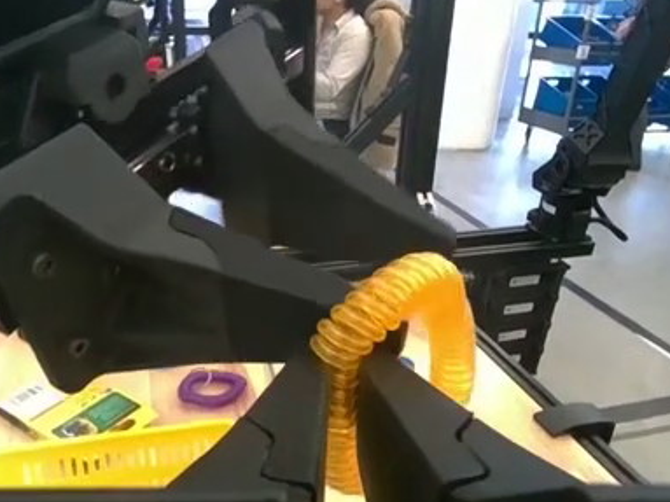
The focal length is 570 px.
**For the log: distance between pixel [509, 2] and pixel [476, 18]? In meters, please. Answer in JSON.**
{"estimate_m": 0.25}

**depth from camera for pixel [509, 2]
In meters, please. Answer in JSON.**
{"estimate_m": 3.88}

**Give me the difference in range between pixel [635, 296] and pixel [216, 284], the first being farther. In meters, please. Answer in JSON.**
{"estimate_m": 2.51}

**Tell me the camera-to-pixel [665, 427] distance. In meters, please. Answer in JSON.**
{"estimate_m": 1.80}

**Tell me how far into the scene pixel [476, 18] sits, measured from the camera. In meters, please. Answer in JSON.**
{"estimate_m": 3.85}

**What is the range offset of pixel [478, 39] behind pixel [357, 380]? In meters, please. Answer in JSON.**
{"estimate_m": 3.81}

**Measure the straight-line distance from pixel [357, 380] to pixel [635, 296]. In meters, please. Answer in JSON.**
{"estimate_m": 2.86}

